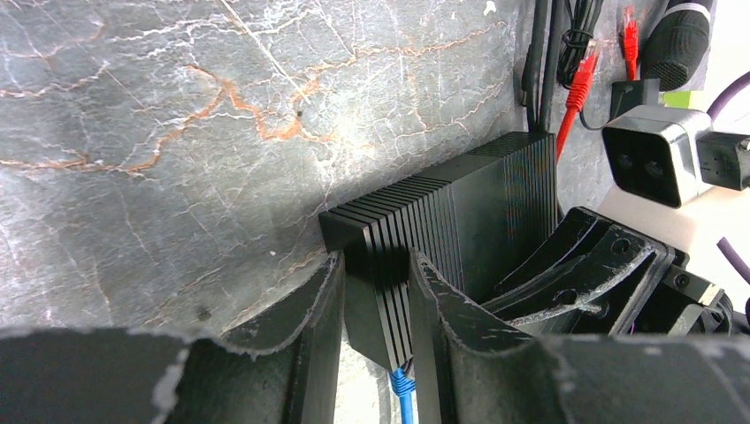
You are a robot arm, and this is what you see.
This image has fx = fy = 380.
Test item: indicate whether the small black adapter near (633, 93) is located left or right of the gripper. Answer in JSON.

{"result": "right"}

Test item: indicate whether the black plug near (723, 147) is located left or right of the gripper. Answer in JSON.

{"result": "right"}

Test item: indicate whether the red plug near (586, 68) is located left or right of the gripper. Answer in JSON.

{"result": "right"}

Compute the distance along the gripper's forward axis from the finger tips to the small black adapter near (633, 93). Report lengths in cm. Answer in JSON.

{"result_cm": 18.7}

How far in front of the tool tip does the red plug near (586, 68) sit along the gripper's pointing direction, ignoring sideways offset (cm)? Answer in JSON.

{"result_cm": 13.4}

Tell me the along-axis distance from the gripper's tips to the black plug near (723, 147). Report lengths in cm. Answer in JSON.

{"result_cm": 4.1}

